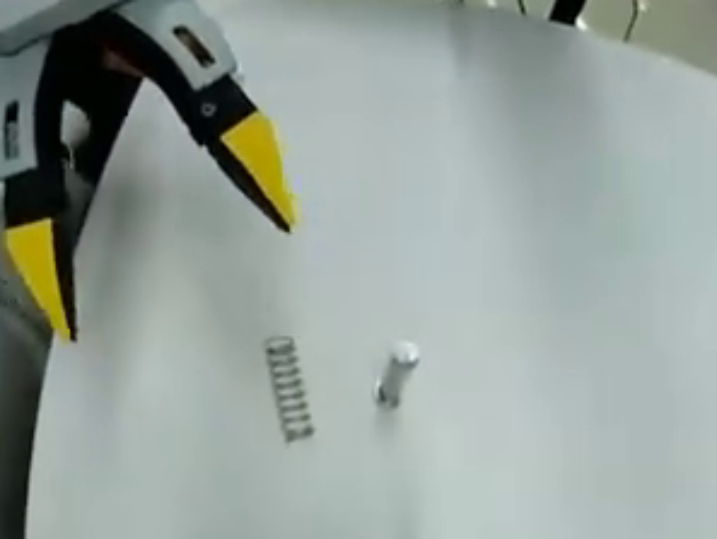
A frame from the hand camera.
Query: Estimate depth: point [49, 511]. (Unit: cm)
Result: 21.0
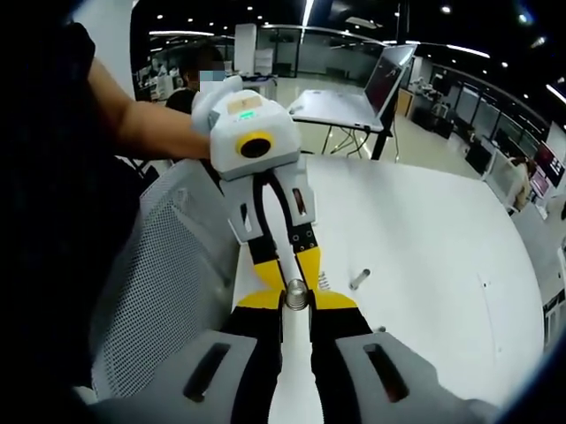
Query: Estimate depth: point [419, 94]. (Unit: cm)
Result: 342.3
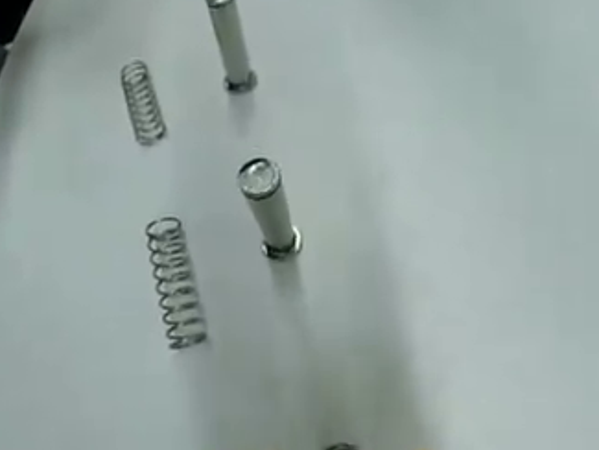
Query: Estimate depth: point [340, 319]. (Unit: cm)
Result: 14.7
